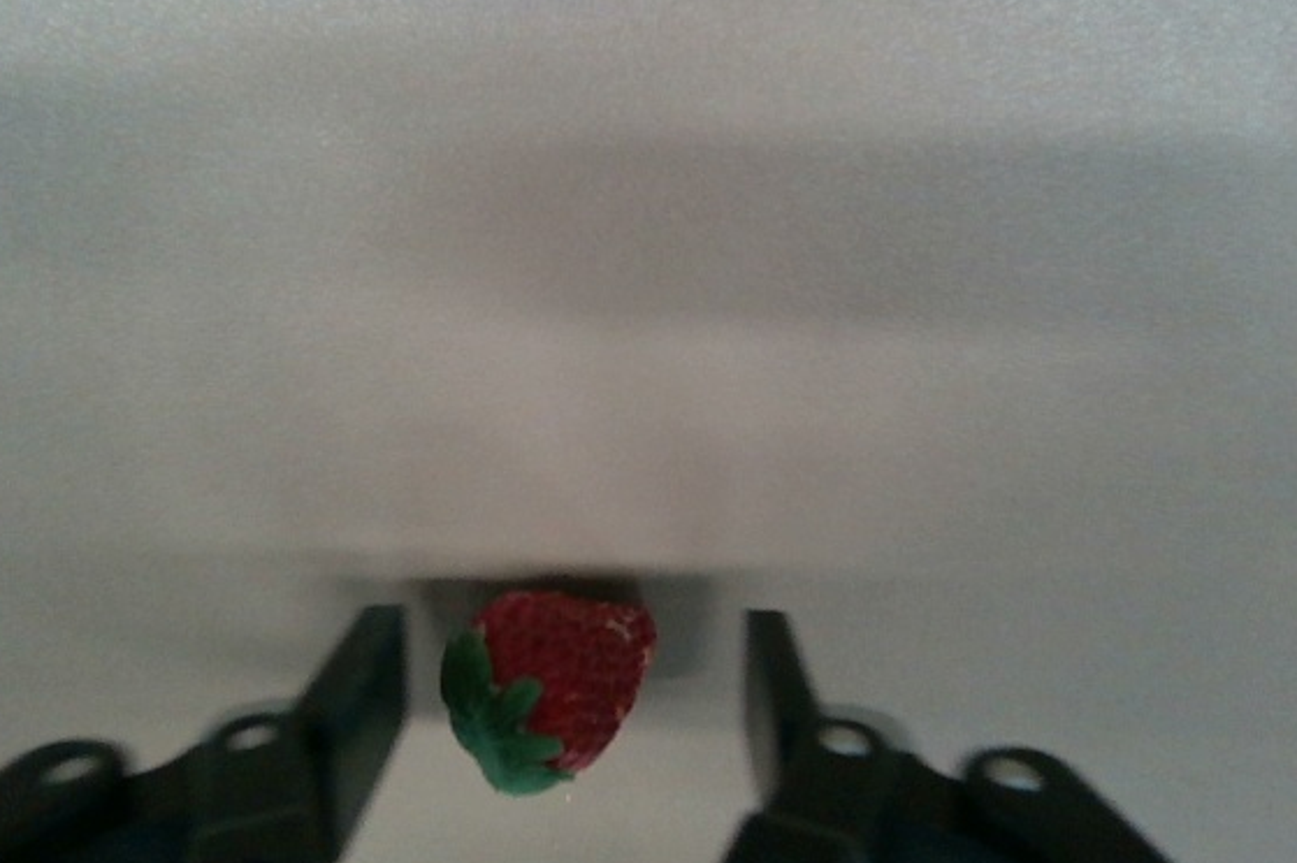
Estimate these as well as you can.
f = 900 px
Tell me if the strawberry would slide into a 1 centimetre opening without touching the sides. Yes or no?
No.
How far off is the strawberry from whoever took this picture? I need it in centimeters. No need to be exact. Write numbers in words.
Fourteen centimetres.
